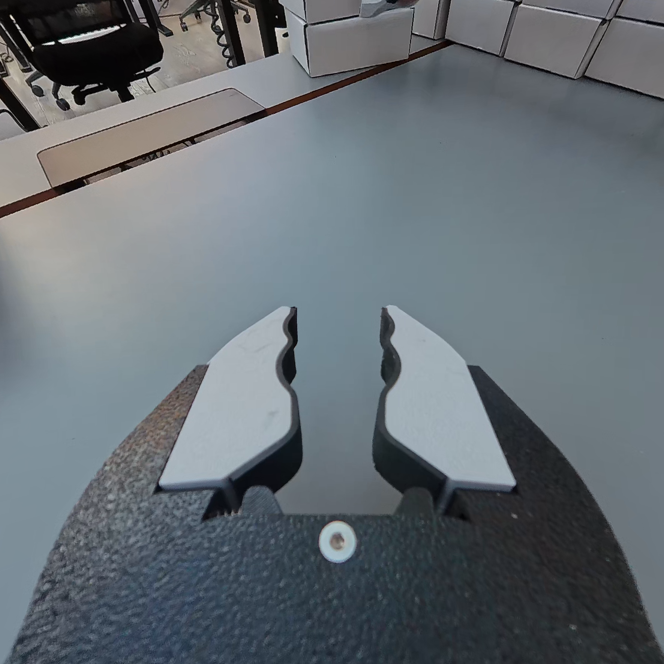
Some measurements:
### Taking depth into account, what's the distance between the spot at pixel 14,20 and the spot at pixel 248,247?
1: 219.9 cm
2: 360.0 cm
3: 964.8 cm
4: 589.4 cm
1

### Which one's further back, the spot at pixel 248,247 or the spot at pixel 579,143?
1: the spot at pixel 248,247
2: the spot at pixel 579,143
2

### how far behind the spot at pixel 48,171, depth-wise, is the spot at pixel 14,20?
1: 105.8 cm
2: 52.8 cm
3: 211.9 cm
1

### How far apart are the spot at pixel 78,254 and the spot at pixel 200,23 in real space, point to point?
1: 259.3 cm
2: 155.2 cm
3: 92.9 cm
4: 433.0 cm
4

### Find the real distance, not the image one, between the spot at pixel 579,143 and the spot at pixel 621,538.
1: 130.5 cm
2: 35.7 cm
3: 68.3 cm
2

